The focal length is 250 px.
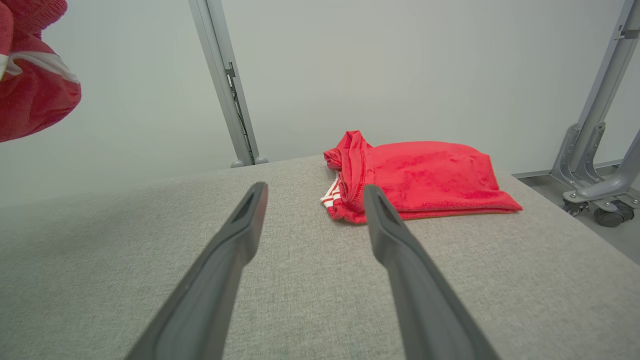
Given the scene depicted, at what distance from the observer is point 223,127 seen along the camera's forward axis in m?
0.655

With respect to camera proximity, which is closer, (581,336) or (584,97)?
(581,336)

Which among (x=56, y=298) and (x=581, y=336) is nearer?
(x=581, y=336)

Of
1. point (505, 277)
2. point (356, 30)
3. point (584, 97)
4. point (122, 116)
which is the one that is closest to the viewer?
point (505, 277)

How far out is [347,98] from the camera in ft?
2.103

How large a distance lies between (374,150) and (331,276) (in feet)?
0.634

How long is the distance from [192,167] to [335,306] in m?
0.654

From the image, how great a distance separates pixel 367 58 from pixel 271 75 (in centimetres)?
23.8

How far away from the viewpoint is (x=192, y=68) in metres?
0.577

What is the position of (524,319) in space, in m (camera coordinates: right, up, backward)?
(0.144, -0.100, -0.163)

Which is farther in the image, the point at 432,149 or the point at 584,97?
the point at 584,97

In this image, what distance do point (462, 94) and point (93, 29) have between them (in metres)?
0.911

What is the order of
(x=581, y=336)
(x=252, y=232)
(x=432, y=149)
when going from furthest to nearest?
(x=432, y=149) > (x=581, y=336) > (x=252, y=232)

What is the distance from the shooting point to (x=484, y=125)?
70.4 cm

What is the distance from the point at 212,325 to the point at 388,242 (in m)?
0.055

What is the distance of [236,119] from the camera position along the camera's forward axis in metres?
0.654

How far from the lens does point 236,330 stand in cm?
17.7

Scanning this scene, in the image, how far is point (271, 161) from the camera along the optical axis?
71.8cm

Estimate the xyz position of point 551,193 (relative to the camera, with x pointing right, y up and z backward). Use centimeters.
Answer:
(72.3, -5.2, -72.8)

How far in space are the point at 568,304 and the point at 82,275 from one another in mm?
426

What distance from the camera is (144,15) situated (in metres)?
0.513

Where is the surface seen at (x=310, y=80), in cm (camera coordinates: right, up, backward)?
(-2.1, 24.1, -61.2)

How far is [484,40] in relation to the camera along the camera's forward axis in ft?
1.920
